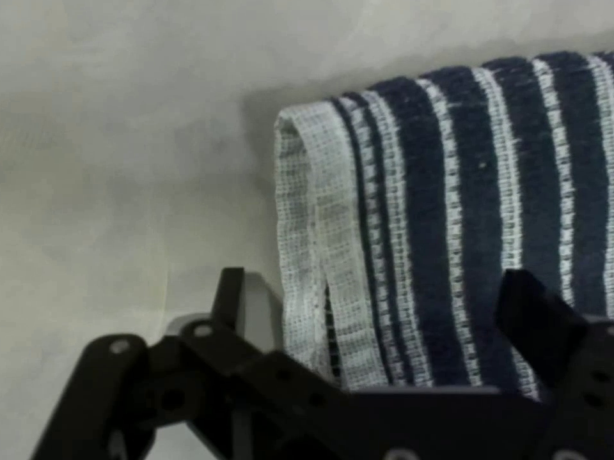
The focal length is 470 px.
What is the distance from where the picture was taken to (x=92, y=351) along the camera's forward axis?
0.103m

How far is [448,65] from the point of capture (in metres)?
0.168

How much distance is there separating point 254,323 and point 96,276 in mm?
56

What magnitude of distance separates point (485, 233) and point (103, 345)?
0.123 m

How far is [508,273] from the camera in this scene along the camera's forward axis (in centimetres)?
15.8

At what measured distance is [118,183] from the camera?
0.145 metres

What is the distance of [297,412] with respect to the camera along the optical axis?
0.268ft

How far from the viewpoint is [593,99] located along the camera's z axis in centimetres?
15.8

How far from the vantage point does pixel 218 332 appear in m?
0.114

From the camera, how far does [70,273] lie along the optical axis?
0.148 m

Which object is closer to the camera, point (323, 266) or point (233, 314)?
point (233, 314)

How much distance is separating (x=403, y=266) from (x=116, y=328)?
10.0cm

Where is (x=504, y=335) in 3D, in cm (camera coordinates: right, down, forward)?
(7.1, 3.8, 17.3)

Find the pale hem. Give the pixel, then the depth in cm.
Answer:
(340, 224), 14.9 cm

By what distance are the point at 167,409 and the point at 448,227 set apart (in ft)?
0.338

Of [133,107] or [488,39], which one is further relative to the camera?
[488,39]

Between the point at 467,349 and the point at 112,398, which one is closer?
the point at 112,398

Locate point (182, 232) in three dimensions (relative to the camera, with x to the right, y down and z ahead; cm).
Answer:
(-4.2, 0.1, 15.5)
